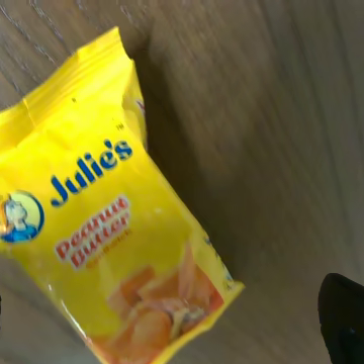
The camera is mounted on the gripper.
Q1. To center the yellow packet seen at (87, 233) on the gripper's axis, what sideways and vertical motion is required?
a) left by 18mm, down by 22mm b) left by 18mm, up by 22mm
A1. b

